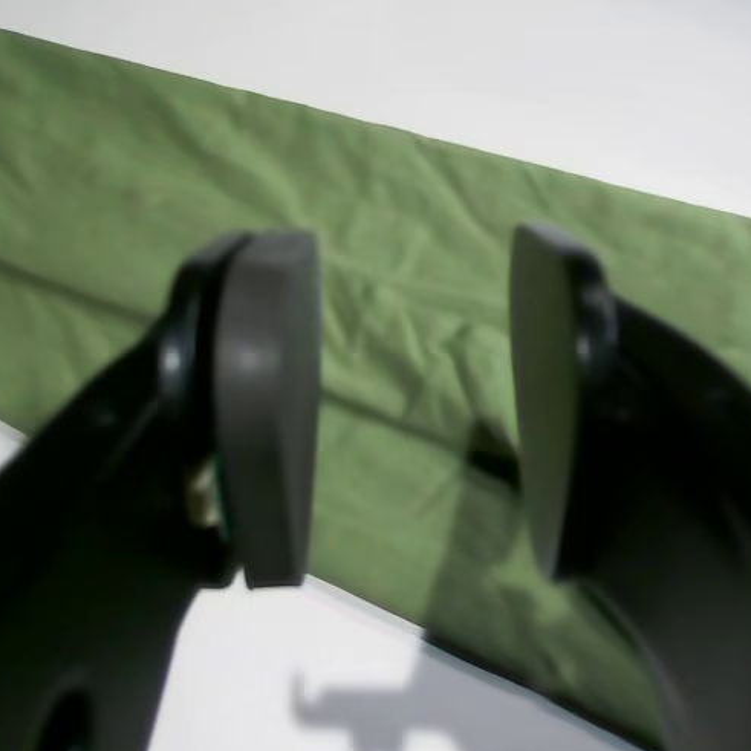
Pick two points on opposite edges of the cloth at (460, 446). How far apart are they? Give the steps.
True size ≈ 18.7 cm
Endpoints: (419, 623), (527, 165)
Size in pixels = √((527 − 419)² + (623 − 165)²) = 471 px
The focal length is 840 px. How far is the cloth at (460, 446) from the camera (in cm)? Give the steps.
Distance from the camera = focal length × true size / size in pixels = 840 × 18.7 / 471 = 33.4 cm
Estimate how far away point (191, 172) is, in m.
0.360
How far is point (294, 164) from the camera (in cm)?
36.0
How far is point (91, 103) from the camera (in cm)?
37.6
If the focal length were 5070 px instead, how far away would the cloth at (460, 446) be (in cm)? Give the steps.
Distance from the camera = focal length × true size / size in pixels = 5070 × 18.7 / 471 = 201.3 cm
